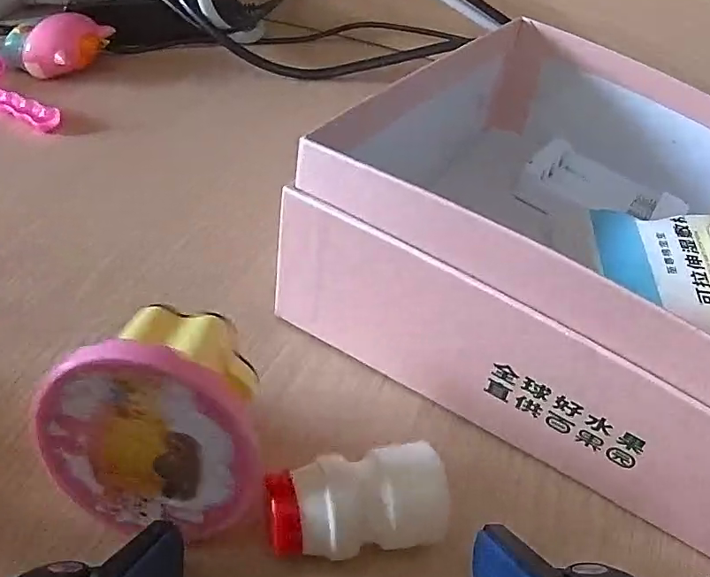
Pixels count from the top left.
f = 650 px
Input: Is it the case that the worktop seen at [157, 225] lies farther from the camera than the pink box seen at [494, 311]? Return JSON.
Output: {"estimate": true}
Input: Is it the case that pixel [382, 522] lies farther from the camera than pixel [263, 288]? Return JSON.
Output: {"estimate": false}
Input: Is it the case that pixel [687, 448] lies farther from the camera than pixel [377, 136]? Return JSON.
Output: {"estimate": false}
Input: Is it the case that pixel [88, 573] lies farther from the camera than pixel [211, 447]? Return JSON.
Output: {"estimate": false}
Input: Estimate depth: the toppled white bottle seen at [369, 503]. Measure in millimetres. No need to be exact. Return JSON.
Output: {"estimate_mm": 152}
